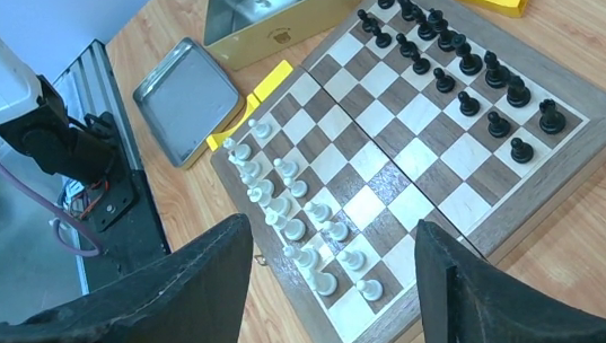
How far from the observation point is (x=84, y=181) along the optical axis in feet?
2.191

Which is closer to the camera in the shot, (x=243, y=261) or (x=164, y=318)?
(x=164, y=318)

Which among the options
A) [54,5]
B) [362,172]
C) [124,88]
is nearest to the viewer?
[362,172]

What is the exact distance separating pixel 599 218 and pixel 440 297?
280 millimetres

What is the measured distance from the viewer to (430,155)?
385 mm

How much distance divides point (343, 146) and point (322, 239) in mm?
88

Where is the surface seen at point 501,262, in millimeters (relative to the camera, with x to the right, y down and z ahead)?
(146, 67, 342)

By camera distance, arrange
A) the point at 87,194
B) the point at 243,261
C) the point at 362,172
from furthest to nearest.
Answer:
the point at 87,194, the point at 362,172, the point at 243,261

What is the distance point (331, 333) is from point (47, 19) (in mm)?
737

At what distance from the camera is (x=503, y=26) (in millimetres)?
420

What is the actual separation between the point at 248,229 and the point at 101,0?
822 millimetres

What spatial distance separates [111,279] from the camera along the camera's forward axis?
1.936 feet

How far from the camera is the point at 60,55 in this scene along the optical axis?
884mm

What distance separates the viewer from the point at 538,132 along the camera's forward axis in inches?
13.36

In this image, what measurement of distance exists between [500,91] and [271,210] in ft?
0.744

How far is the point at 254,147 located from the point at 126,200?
8.59 inches

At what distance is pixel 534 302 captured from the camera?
3.07 inches

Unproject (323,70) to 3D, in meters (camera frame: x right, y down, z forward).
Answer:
(0.022, -0.103, 0.493)

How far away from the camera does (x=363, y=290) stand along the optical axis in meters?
0.363

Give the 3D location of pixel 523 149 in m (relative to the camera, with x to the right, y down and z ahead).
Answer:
(0.159, -0.016, 0.335)

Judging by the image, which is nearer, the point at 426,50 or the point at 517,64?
the point at 517,64

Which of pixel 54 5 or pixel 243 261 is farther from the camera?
pixel 54 5

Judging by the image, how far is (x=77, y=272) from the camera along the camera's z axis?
636 mm
